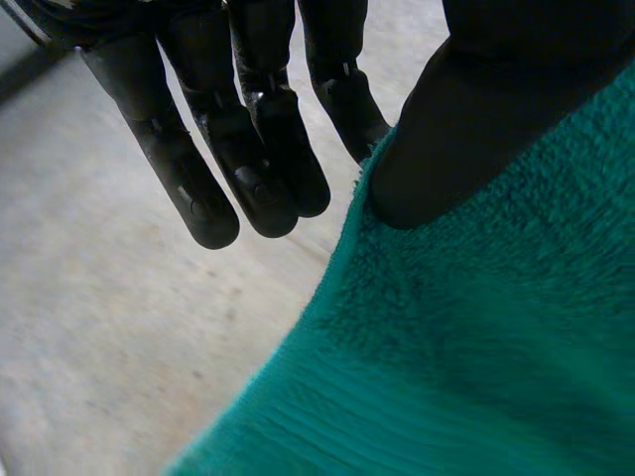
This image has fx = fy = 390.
**Question:** How far away does the surface at 337,176 sit from the point where this was shot in cm? A rough figure will do. Digits only.
**Answer:** 74

**Question:** Length of the straight line joining the surface at 15,428 and the surface at 142,195 in cm? A rough figure will do. Digits only.
**Answer:** 46

**Question:** For this image, determine the depth of the surface at 142,195. In cm, please. A rough figure will do. Digits only.
**Answer:** 82

**Question:** Give the 3D distance separating the surface at 313,270 and the surface at 156,367. In cm, please. A rough figure will do. Digits only.
**Answer:** 30

**Question:** What's the camera depth reading for the surface at 313,270 in cm? A rough figure will do. Digits only.
**Answer:** 65

**Question:** How far into the scene is the surface at 184,369, counting from the camera in cm? A rough figure will do. Digits only.
**Answer:** 62

